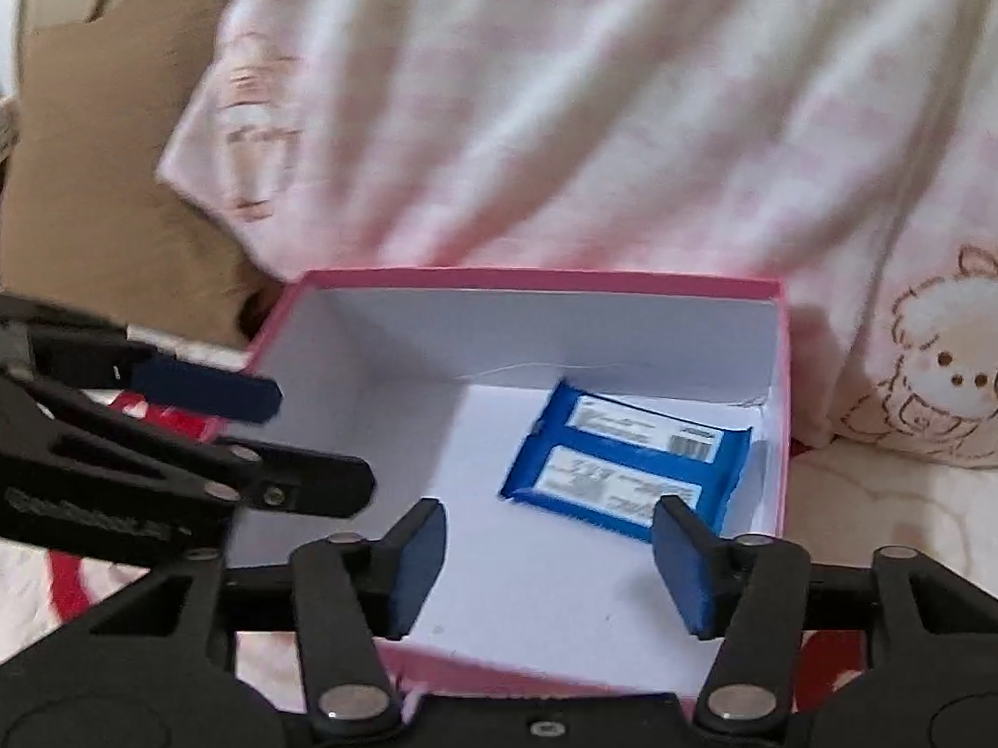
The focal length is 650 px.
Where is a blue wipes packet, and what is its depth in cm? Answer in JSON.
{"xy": [629, 465], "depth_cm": 35.3}
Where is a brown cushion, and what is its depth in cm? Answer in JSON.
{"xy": [107, 178], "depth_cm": 48.4}
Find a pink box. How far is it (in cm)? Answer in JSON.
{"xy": [536, 281], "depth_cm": 33.9}
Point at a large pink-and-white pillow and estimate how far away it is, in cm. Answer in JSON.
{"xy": [686, 47], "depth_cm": 28.6}
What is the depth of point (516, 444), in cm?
39.4
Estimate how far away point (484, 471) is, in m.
0.387
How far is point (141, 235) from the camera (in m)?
0.482
